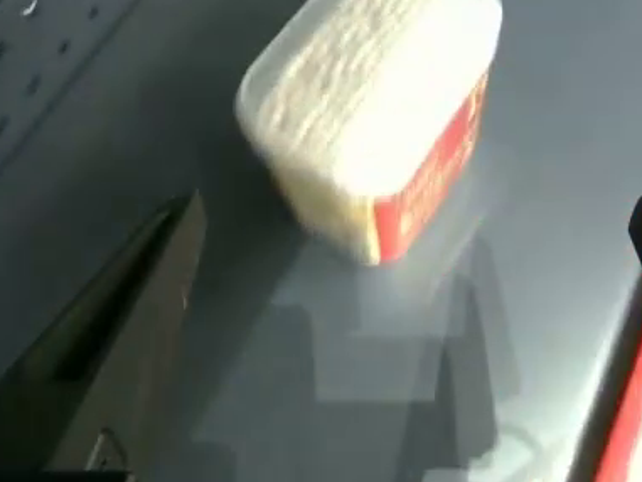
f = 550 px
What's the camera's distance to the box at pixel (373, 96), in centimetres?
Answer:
17.1 centimetres
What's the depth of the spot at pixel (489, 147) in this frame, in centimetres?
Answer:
23.8 centimetres
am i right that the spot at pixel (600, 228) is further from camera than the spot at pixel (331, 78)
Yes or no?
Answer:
Yes
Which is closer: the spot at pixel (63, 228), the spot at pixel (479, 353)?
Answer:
The spot at pixel (479, 353)
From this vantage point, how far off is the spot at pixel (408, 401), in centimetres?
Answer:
21.2 centimetres
